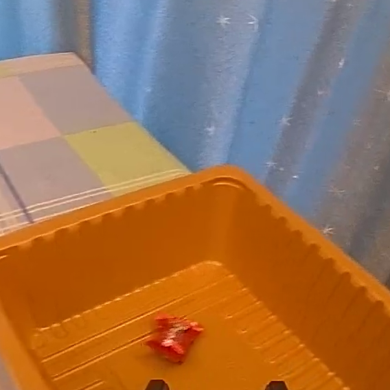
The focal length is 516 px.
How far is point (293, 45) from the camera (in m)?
0.81
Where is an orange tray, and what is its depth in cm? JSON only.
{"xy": [124, 215], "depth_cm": 32.7}
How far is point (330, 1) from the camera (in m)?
0.78
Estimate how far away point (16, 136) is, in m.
0.47
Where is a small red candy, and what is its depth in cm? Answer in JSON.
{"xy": [176, 338], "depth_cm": 31.3}
